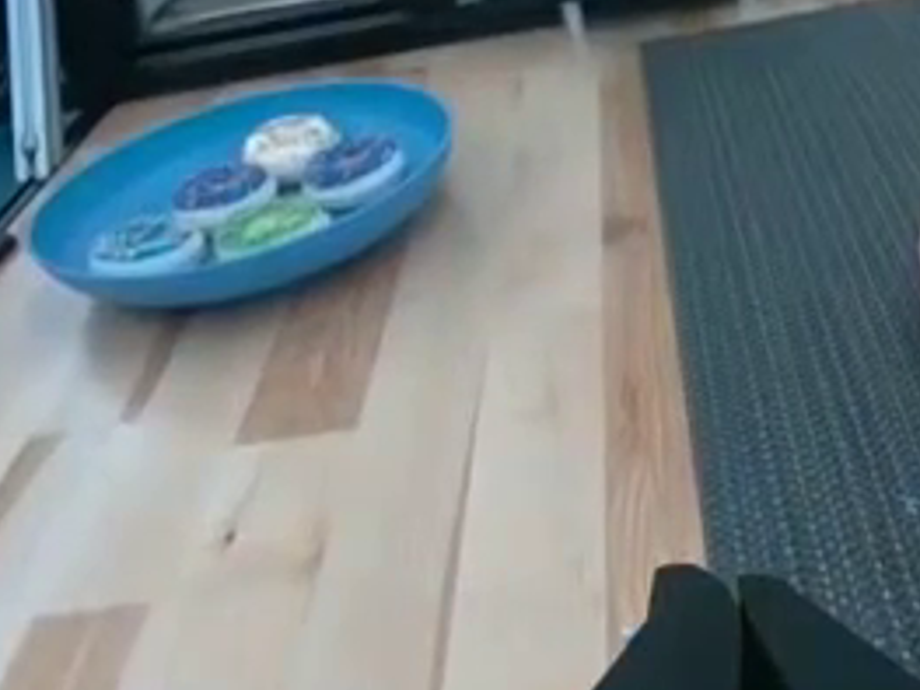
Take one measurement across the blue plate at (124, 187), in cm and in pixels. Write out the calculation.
Physical size ≈ 19.0 cm
Edges: (46, 265), (448, 131)
Size in pixels = sqrt((448 - 46)^2 + (265 - 131)^2) = 424 px
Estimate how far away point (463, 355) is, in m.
0.423
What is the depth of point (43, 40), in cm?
66.7
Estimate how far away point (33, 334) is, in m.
0.494
